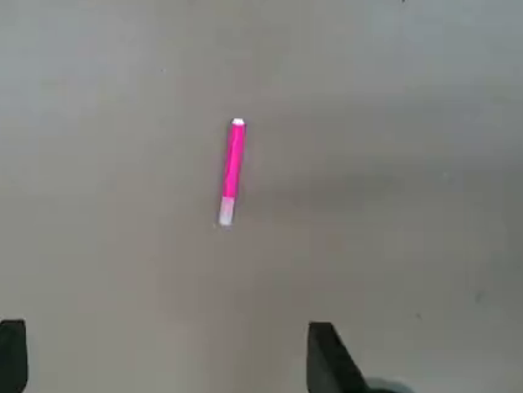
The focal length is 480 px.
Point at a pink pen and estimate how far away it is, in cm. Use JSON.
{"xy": [230, 171], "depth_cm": 58.3}
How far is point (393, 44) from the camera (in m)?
0.569
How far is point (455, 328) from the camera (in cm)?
63.8
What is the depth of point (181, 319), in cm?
63.1
